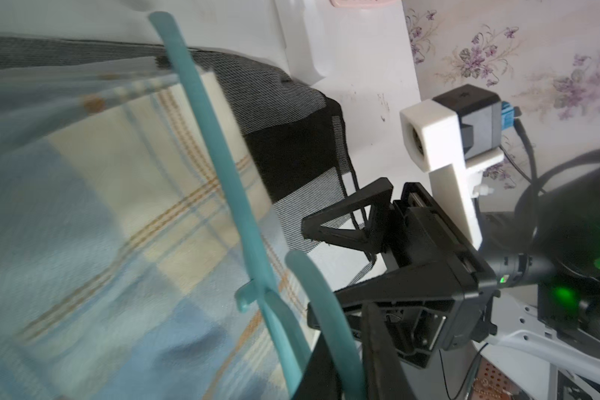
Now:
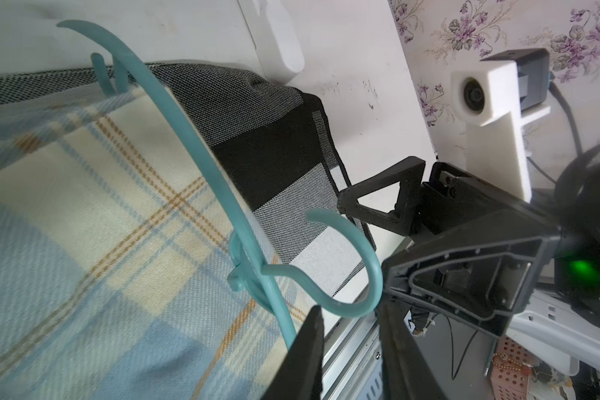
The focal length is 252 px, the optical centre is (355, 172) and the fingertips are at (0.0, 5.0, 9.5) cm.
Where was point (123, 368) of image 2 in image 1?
[149, 344]
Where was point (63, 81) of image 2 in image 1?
[105, 51]
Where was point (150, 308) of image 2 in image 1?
[180, 286]
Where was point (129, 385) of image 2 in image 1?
[152, 362]
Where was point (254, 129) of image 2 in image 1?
[278, 125]
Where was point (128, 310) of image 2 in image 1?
[160, 284]
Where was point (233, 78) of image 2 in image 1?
[265, 73]
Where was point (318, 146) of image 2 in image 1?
[334, 150]
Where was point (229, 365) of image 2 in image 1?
[248, 359]
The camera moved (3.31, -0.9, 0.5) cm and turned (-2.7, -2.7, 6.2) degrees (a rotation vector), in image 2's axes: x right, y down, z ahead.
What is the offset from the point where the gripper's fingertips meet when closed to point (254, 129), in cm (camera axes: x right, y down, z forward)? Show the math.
Match in image 1: (278, 125)
Lens distortion: small
With the camera's turn undone = (278, 125) rotated by (2.7, 2.7, -6.2) degrees = (285, 121)
Parallax in x = 285 − 254 = 31 px
Pixels from centre = 285 − 355 = -70 px
Depth = (focal length × move right − pixels from centre × move ahead) ÷ parallax = (252 × 3.31 − (-70) × 0.5) ÷ 31 = (834.12 − (-35)) ÷ 31 = 869.12 ÷ 31 = 28.0 cm
Right of the camera ≈ -11.2 cm
Down from the camera ≈ -4.5 cm
From the fingertips = (right, down, depth) − fingertips = (-11.2, -4.5, 28.0) − (0.0, 5.0, 9.5) = (-11.2, -9.5, 18.5) cm
Is that point where the fingertips would close? no
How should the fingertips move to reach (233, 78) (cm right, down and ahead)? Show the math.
Match in image 1: (265, 73)
Lens distortion: small
With the camera's turn undone = (265, 73) rotated by (2.7, 2.7, -6.2) degrees = (266, 71)
Parallax in x = 266 − 233 = 33 px
Pixels from centre = 266 − 355 = -89 px
Depth = (focal length × move right − pixels from centre × move ahead) ÷ parallax = (252 × 3.31 − (-89) × 0.5) ÷ 33 = (834.12 − (-44.5)) ÷ 33 = 878.62 ÷ 33 = 26.6 cm
Right of the camera ≈ -12.9 cm
Down from the camera ≈ -9.3 cm
From the fingertips = (right, down, depth) − fingertips = (-12.9, -9.3, 26.6) − (0.0, 5.0, 9.5) = (-12.9, -14.3, 17.1) cm
Is that point where the fingertips would close? no
